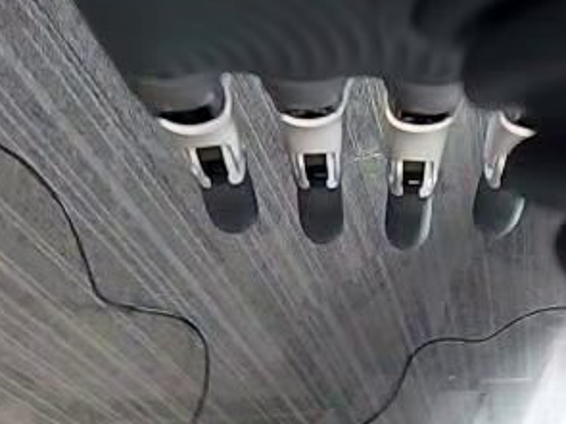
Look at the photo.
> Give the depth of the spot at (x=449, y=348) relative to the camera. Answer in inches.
49.4
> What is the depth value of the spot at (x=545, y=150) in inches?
2.6
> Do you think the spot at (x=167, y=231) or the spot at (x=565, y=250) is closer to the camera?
spot at (x=565, y=250)
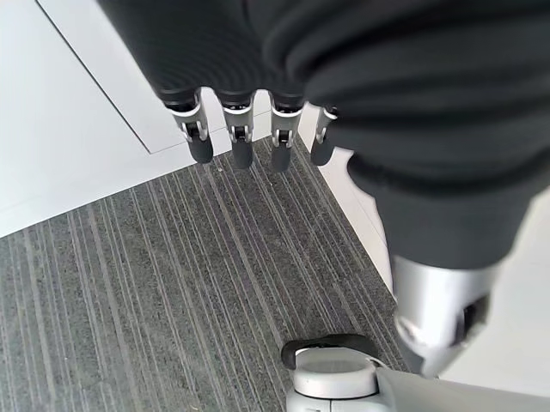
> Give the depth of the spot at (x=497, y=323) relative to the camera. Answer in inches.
13.9
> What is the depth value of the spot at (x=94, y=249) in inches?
26.1
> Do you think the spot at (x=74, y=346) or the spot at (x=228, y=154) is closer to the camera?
spot at (x=74, y=346)
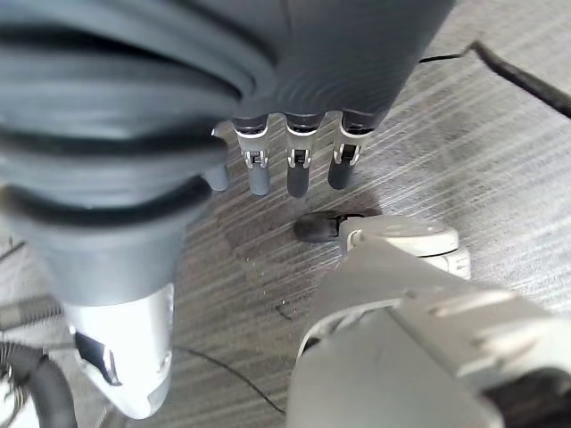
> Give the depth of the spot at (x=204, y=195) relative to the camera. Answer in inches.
2.8
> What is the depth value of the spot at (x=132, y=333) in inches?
2.9
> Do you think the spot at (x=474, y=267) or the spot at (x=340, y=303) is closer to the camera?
spot at (x=340, y=303)
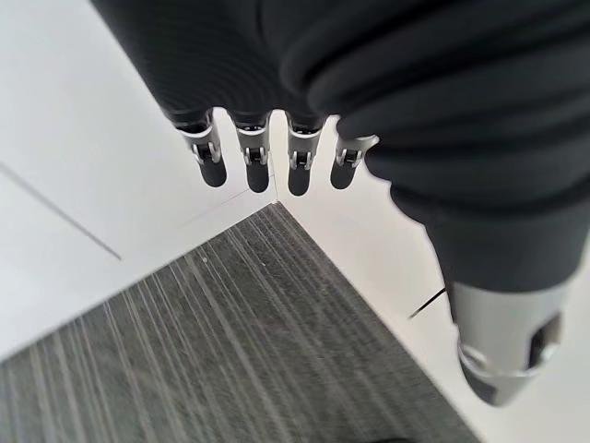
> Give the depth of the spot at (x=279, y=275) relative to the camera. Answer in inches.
26.3
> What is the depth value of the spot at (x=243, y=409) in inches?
21.0
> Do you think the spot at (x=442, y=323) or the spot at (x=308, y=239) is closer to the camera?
spot at (x=442, y=323)
